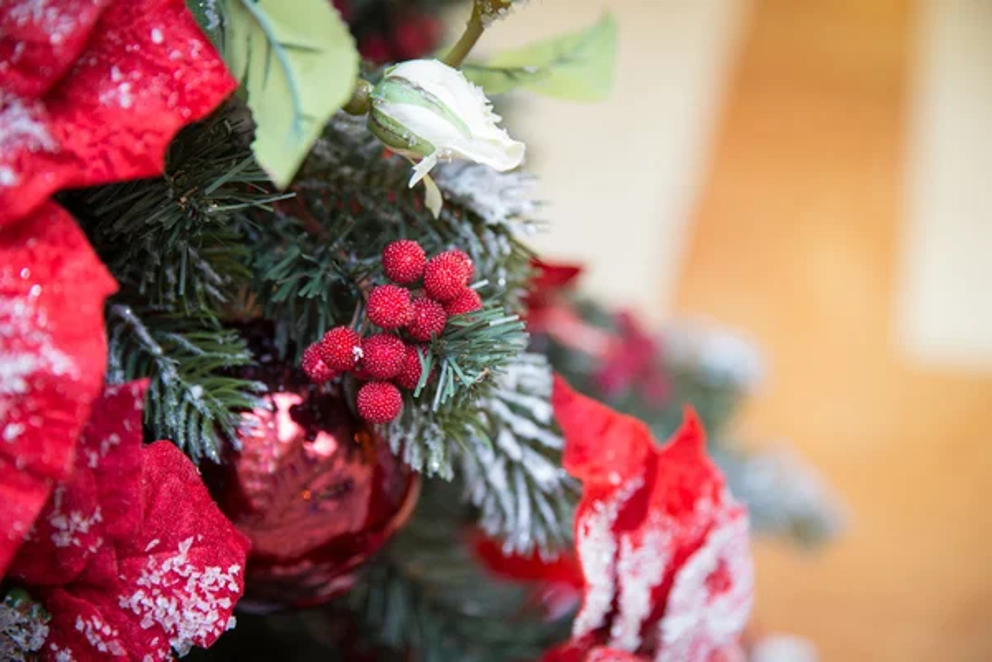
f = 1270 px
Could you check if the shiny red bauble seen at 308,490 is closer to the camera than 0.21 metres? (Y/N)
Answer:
N
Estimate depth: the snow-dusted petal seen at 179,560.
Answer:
The depth of the snow-dusted petal seen at 179,560 is 28.6 centimetres.
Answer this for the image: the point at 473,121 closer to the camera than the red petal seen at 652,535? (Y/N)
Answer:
Y
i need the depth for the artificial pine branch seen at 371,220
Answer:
The artificial pine branch seen at 371,220 has a depth from the camera of 33.6 centimetres.
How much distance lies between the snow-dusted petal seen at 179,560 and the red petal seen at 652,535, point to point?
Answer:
Straight-line distance, the snow-dusted petal seen at 179,560 to the red petal seen at 652,535: 12.0 centimetres.
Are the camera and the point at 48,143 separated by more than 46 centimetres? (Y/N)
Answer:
N
